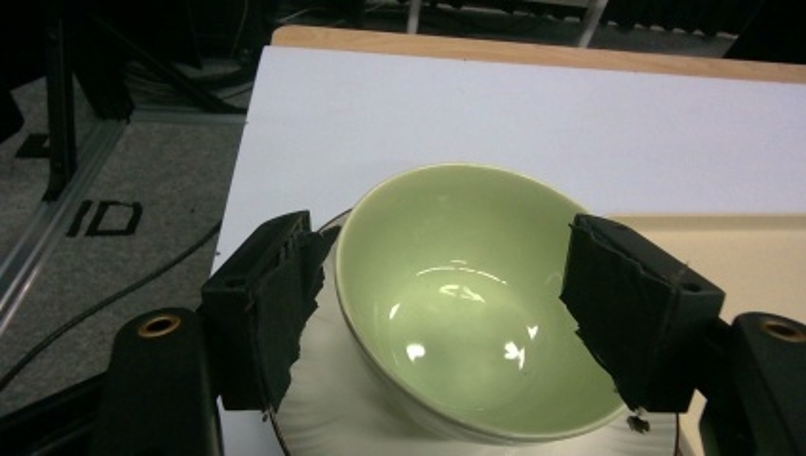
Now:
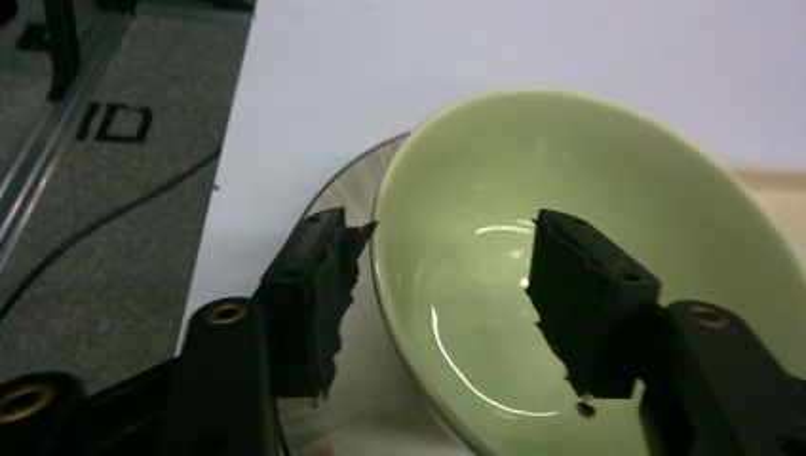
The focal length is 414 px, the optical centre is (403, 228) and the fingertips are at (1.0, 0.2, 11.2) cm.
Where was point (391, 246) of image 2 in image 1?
[354, 280]
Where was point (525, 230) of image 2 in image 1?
[465, 269]
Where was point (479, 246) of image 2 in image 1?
[430, 284]
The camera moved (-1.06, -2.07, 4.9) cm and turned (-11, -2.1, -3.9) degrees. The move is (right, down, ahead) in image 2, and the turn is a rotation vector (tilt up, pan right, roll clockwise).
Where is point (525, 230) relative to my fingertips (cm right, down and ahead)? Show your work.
Same point in image 1: (465, 269)
Lens distortion: small
With the camera's turn undone = (465, 269) rotated by (11, 2.1, 3.9) degrees = (480, 194)
Parallax in x = 480 - 525 = -45 px
Pixels from centre = 480 - 403 = 77 px
Depth = (focal length * move right - pixels from centre * move ahead) / parallax = (414 * (-1.06) - 77 * 4.9) / (-45) = (-438.84 - 377.3) / (-45) = -816.14 / (-45) = 18.1 cm
Right of the camera = (x - centre x) * depth / focal length = (525 - 403) * 18.1 / 414 = 5.3 cm
Down from the camera = (y - centre y) * depth / focal length = (230 - 228) * 18.1 / 414 = 0.1 cm
From the fingertips = (right, down, depth) - fingertips = (5.3, 0.1, 18.1) - (1.0, 0.2, 11.2) = (4.3, -0.1, 6.9) cm
Would closing now pinch that exact spot? no
